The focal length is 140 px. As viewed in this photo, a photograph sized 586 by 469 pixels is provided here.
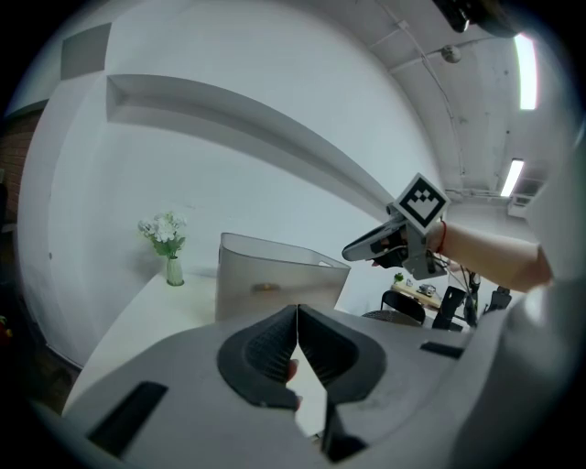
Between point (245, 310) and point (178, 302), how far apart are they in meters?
0.27

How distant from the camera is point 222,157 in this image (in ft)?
1.65

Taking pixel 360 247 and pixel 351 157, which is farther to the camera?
pixel 351 157

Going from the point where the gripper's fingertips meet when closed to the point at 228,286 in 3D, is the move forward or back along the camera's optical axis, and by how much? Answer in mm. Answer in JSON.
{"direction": "forward", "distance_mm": 122}

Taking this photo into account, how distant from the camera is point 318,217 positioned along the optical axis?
779 millimetres

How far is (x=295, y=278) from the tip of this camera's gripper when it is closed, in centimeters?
17.7

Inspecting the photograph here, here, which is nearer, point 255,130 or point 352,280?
point 255,130

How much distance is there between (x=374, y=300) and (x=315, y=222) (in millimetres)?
1264

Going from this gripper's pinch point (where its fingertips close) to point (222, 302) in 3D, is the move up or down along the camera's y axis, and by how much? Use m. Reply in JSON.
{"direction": "down", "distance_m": 0.080}

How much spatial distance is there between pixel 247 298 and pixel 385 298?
1.39 metres

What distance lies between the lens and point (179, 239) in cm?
38.5

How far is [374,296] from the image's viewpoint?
130.4 centimetres

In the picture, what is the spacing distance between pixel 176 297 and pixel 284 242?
0.51m

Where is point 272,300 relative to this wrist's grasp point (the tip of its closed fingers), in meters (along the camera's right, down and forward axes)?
(-0.053, 0.086, 0.162)

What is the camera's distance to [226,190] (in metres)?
0.54

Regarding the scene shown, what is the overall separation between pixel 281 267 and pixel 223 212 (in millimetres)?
423

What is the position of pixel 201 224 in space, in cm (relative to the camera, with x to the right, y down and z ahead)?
(-37.8, -4.0, 50.8)

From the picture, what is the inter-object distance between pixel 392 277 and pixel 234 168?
6.308ft

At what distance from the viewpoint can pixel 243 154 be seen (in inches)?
21.26

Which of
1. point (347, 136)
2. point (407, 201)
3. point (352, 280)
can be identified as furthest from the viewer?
point (352, 280)

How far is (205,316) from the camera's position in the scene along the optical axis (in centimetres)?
31.8

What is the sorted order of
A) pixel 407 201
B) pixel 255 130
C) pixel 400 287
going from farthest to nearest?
1. pixel 400 287
2. pixel 255 130
3. pixel 407 201

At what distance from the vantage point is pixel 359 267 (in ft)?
3.44

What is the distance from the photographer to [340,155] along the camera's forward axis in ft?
2.08

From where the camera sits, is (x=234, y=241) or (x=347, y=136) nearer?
(x=234, y=241)

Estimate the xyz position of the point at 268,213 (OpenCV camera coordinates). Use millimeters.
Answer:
(-118, -98, 639)

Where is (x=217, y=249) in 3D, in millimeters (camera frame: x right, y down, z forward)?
(-330, 65, 552)
